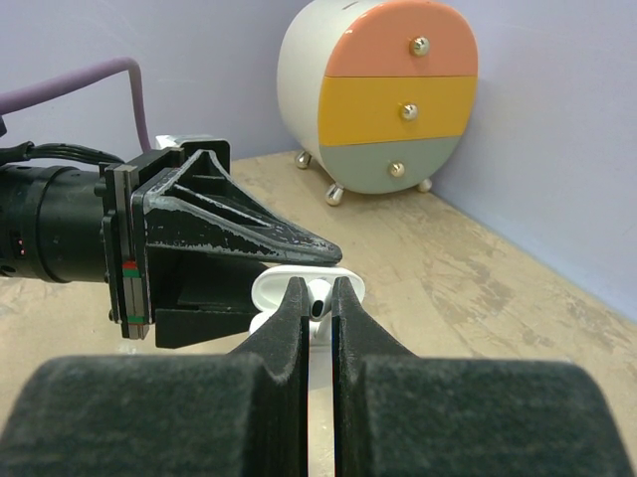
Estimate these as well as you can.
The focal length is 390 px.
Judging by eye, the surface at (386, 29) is 427 millimetres from the camera.
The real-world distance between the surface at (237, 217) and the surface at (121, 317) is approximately 66 millimetres.
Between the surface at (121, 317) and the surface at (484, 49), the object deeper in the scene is the surface at (484, 49).
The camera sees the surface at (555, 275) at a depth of 461 millimetres.
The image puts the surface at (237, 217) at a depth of 175 millimetres.
